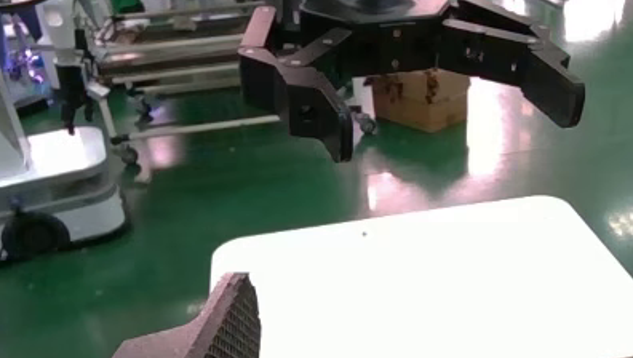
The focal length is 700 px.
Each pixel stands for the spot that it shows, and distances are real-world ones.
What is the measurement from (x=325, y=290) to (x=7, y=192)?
1714mm

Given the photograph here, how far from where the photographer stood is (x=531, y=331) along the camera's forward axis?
804 mm

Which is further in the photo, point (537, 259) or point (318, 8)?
point (537, 259)

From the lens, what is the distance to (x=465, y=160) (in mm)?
2615

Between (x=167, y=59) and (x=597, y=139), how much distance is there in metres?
1.747

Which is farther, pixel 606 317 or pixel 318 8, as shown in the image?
pixel 606 317

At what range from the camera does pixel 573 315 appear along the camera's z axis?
2.688ft

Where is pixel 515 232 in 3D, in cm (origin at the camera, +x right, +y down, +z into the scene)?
(29.4, 7.8, 100.2)

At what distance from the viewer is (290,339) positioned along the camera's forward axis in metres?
0.841

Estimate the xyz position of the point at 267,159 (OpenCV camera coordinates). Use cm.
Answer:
(-18.1, -7.3, 283.8)

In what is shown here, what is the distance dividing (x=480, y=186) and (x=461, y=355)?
5.635ft

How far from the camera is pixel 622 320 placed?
800 mm

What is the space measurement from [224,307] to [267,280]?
835 millimetres

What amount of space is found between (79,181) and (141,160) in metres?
0.548

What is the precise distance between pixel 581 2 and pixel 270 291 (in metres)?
3.975

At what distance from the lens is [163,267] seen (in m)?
2.244

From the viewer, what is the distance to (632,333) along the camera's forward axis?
77.7 cm

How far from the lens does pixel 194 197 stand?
2617 millimetres

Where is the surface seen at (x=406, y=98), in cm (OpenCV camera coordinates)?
(37.7, -32.9, 290.2)

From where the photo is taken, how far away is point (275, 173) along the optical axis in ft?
8.907
